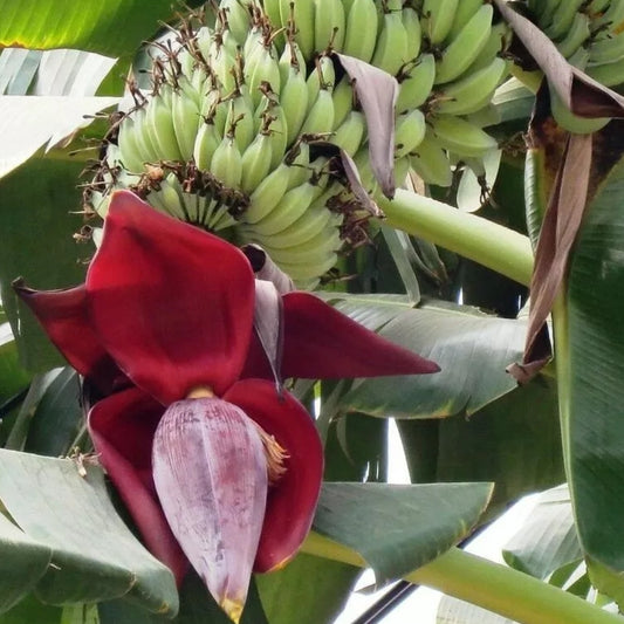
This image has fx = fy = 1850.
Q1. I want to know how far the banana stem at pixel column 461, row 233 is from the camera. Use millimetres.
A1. About 2186 mm.

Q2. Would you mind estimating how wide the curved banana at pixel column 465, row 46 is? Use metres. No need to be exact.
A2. About 0.03 m.

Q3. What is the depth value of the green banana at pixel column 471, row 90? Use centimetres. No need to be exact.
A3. About 195 cm.

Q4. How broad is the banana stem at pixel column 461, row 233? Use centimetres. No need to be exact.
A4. About 5 cm.

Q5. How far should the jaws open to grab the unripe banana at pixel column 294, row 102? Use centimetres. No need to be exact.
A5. About 3 cm.

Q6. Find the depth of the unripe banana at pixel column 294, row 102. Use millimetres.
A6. About 1792 mm.

